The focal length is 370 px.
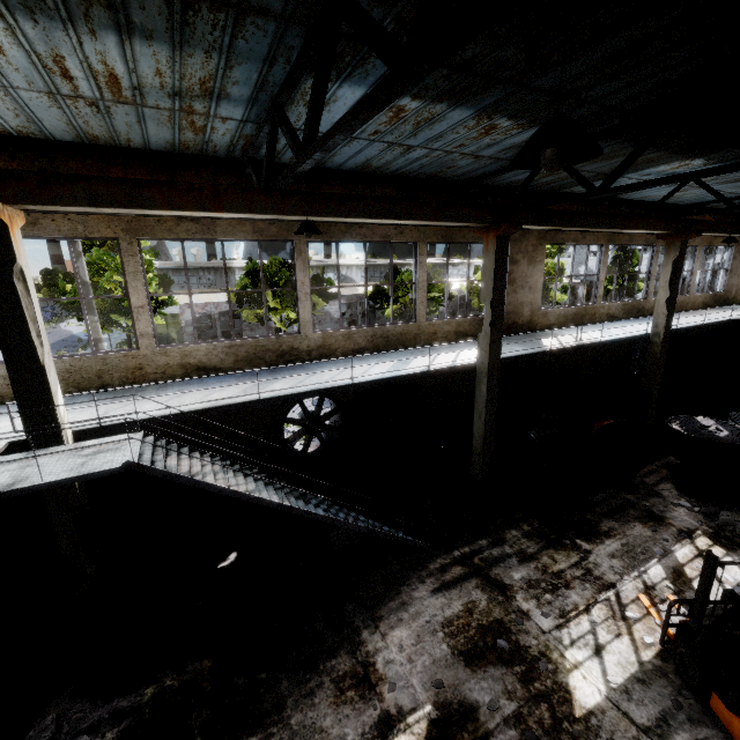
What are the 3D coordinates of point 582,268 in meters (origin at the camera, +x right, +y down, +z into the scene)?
(38.81, -18.51, 67.69)

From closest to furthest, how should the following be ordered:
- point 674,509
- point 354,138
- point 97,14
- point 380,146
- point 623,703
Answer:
1. point 97,14
2. point 623,703
3. point 354,138
4. point 380,146
5. point 674,509

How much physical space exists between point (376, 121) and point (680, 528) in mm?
12362

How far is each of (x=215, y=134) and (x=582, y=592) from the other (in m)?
12.3

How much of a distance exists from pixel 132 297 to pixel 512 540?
11.1 m

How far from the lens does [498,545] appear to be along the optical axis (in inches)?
367

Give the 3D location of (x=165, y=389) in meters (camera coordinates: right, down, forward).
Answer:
(-5.01, 0.47, 9.08)

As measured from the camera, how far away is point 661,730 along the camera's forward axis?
18.2 ft

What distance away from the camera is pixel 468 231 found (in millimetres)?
12805

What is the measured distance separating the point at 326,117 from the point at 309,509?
7583mm

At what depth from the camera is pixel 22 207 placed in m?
5.61

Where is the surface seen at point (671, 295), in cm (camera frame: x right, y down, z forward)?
(1137, -282, 1397)

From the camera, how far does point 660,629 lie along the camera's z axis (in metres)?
7.07

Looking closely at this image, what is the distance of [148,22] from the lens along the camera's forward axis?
14.2ft

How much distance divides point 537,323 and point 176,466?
1420 centimetres

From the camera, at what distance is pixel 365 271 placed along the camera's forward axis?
11461 mm

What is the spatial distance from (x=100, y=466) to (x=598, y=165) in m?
14.2

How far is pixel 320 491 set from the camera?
28.0 ft

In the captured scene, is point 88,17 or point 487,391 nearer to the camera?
point 88,17

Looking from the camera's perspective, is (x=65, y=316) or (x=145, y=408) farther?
(x=65, y=316)

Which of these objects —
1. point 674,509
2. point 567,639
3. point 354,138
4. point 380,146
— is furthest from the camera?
point 674,509

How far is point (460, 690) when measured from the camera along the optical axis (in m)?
6.13

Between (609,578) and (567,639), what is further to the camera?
(609,578)
